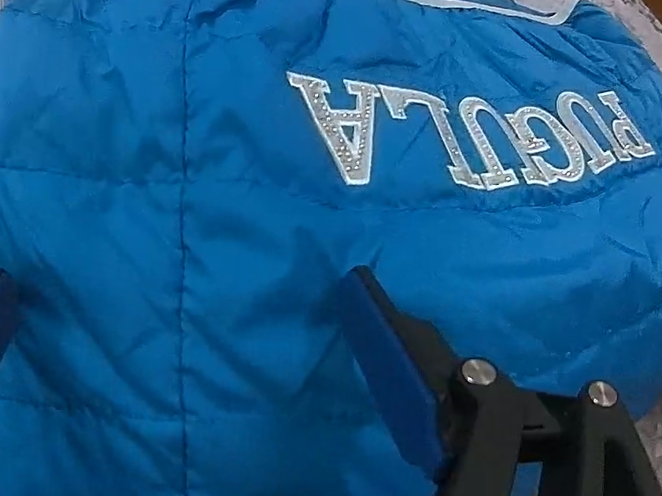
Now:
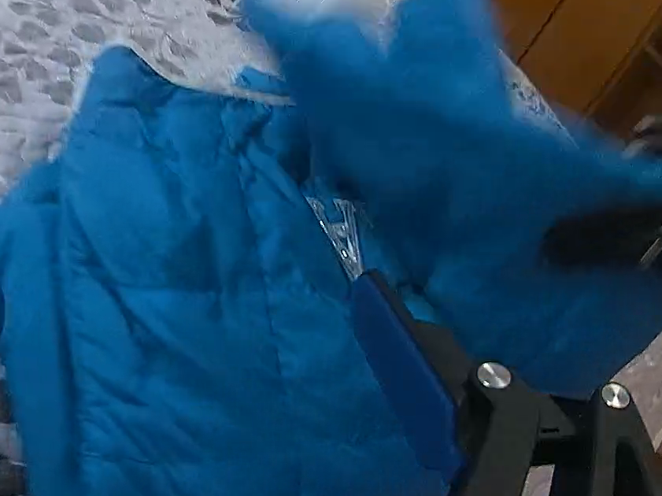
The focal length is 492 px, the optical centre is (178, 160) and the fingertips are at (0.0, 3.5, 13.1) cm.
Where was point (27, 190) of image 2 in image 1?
out of view
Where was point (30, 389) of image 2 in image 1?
out of view
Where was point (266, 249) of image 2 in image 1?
[194, 131]
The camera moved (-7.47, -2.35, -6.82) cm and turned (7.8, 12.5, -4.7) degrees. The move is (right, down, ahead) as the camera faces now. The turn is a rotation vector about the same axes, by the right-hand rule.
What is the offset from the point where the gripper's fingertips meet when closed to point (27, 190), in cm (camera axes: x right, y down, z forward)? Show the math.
Same point in image 1: out of view, so can't triangulate
Estimated depth ≈ 23.4 cm
Right of the camera ≈ -7.4 cm
Down from the camera ≈ 1.5 cm
From the fingertips = (right, down, depth) - fingertips = (-7.4, 1.5, 23.4) - (0.0, 3.5, 13.1) = (-7.4, -2.0, 10.3) cm
Between the fingers? no
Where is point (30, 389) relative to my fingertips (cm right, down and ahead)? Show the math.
Same point in image 1: out of view, so can't triangulate
Estimated depth ≈ 16.3 cm
Right of the camera ≈ -5.5 cm
Down from the camera ≈ 8.5 cm
From the fingertips = (right, down, depth) - fingertips = (-5.5, 8.5, 16.3) - (0.0, 3.5, 13.1) = (-5.5, 5.0, 3.2) cm
Between the fingers? no
